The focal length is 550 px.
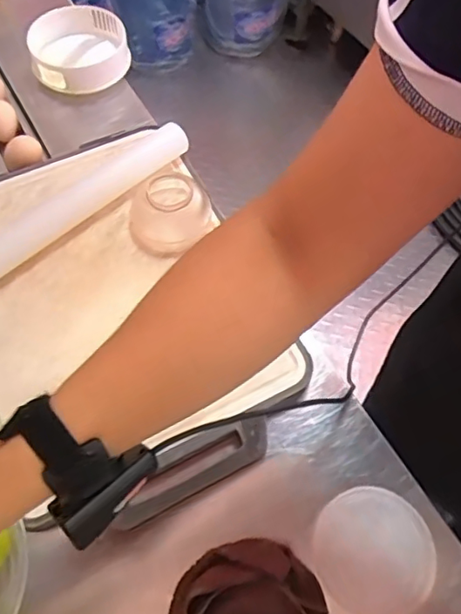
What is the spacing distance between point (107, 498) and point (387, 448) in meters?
0.283

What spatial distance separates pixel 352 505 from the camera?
1.675 ft

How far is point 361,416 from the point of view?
1.784 feet

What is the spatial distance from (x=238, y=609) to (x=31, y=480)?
22.0cm

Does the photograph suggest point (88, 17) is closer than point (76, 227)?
No

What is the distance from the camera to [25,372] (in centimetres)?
53.0

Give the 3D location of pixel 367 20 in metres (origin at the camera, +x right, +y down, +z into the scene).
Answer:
(0.459, -0.964, 1.803)

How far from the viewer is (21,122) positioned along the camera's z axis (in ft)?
2.346

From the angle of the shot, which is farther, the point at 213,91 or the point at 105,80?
the point at 213,91

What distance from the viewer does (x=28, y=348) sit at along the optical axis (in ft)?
1.779

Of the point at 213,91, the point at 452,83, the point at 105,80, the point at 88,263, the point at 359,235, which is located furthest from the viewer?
the point at 213,91

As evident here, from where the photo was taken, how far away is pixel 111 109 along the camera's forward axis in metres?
0.721

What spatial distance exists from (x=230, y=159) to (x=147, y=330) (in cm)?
144.8

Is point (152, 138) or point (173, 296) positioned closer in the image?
point (173, 296)

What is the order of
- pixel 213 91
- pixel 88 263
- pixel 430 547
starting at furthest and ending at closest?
pixel 213 91, pixel 88 263, pixel 430 547

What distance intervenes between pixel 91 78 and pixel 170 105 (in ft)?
4.033

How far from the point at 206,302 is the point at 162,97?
67.13 inches

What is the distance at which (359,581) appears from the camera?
1.603 feet

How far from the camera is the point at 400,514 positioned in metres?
0.505

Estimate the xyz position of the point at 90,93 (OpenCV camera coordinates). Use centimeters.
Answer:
(-18.7, -28.4, 71.6)

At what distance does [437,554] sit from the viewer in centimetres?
49.0

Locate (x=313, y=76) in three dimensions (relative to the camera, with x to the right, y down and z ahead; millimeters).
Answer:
(285, -799, 1865)

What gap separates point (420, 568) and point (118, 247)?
41.7 centimetres
